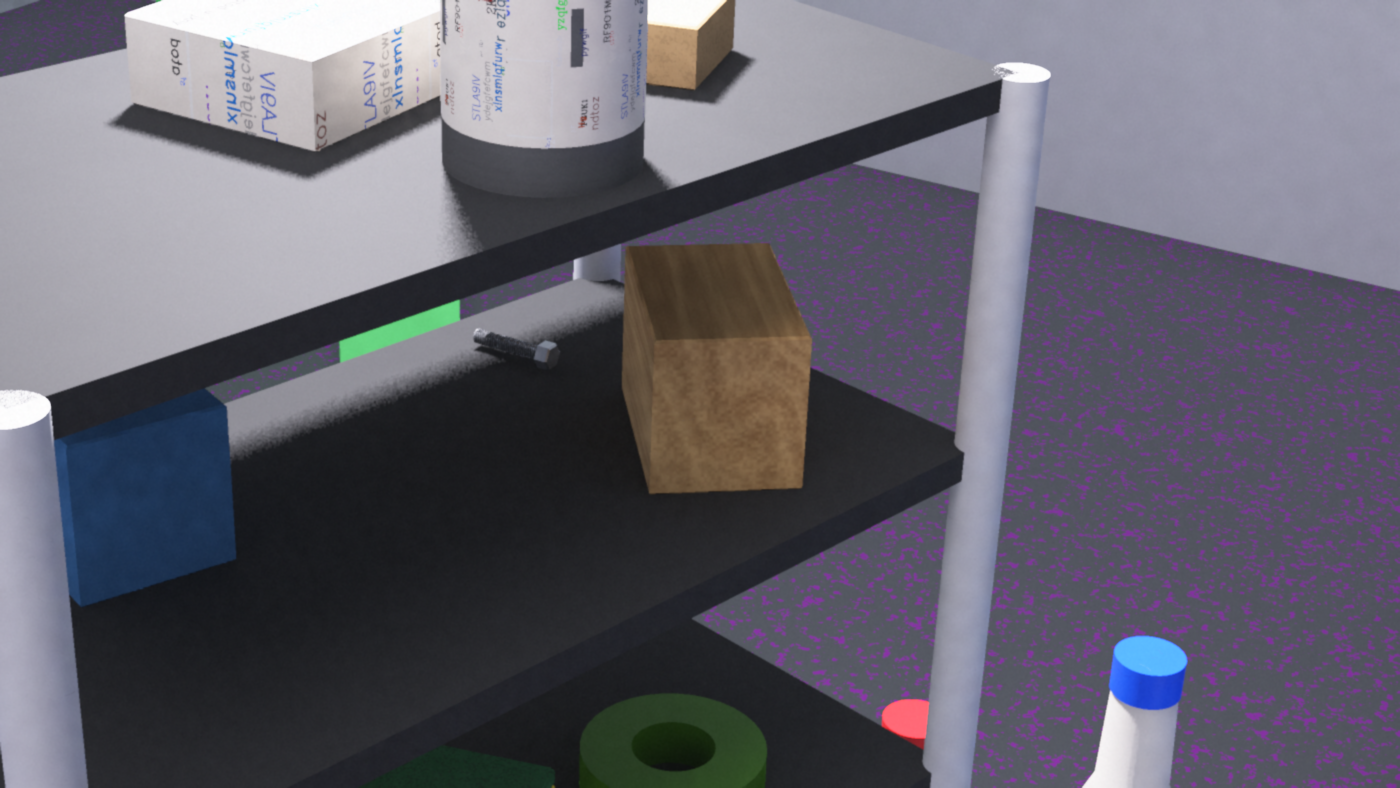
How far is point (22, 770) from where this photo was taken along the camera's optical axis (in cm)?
55.7

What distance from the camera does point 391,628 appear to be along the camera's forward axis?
27.83 inches

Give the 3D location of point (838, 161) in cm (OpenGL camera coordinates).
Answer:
(4.3, 7.3, -71.4)

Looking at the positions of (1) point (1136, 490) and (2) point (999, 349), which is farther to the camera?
(1) point (1136, 490)

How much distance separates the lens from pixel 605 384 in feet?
2.834

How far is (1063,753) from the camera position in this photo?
8.603ft

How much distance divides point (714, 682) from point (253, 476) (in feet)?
0.777

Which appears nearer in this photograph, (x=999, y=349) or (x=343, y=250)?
(x=343, y=250)

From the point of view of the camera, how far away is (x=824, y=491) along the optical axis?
796 mm

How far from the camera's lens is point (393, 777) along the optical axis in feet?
2.722

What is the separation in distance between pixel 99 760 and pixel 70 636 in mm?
102

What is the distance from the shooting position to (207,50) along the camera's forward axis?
68.2 centimetres

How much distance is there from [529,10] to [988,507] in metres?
0.295

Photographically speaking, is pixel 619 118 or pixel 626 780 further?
pixel 626 780

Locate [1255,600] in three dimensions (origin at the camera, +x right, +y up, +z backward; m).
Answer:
(0.714, -0.265, -2.941)

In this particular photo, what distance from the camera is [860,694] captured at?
2714 millimetres

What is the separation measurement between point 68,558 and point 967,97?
12.70 inches
